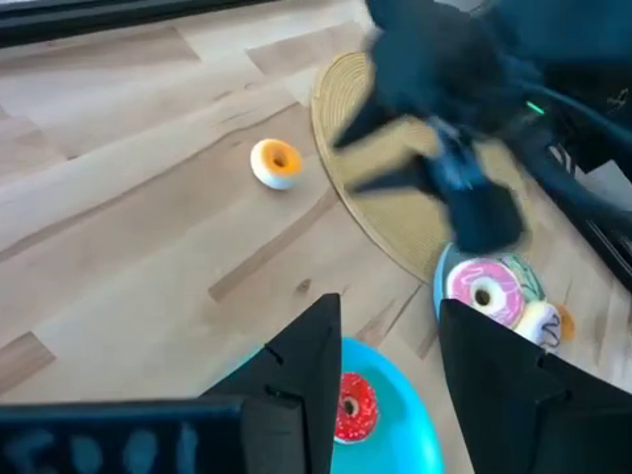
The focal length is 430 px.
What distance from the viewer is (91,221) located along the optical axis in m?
0.34

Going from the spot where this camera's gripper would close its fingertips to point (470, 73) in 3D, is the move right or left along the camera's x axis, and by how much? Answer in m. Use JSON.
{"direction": "right", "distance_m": 0.065}

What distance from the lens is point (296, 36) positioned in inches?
24.80

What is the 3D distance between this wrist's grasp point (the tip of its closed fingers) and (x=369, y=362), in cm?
25.6

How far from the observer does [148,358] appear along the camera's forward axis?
12.29 inches

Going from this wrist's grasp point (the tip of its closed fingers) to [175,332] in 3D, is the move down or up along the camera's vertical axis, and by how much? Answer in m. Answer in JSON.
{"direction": "down", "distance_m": 0.052}

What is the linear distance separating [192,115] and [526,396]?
0.44 metres

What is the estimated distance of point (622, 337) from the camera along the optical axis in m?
0.61

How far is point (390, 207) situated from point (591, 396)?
0.47m

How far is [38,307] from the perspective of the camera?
0.970 ft

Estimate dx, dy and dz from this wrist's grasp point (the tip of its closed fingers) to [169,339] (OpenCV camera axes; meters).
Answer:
(-0.129, 0.056, 0.219)

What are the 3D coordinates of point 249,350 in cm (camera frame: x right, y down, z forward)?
(-5.3, 9.3, 35.3)

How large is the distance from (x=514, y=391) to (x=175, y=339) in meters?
0.30

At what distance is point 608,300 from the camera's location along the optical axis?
2.126 ft

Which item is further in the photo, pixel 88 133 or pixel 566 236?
pixel 566 236

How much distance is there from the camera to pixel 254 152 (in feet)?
1.48

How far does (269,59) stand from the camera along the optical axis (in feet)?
1.85

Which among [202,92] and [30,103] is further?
[202,92]

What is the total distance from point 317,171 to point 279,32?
0.24 meters

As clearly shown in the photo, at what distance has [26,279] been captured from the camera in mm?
300

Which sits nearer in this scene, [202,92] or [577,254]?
[202,92]

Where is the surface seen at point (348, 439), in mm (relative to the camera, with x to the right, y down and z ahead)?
(25, 154, 321)

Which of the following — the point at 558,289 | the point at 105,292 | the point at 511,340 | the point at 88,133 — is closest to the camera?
the point at 511,340

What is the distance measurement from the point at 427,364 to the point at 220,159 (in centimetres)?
29.9

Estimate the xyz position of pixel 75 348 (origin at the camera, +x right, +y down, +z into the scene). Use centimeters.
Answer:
(-15.7, 7.3, 29.4)

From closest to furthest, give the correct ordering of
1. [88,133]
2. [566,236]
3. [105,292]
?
1. [105,292]
2. [88,133]
3. [566,236]

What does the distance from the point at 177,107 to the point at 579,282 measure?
24.28 inches
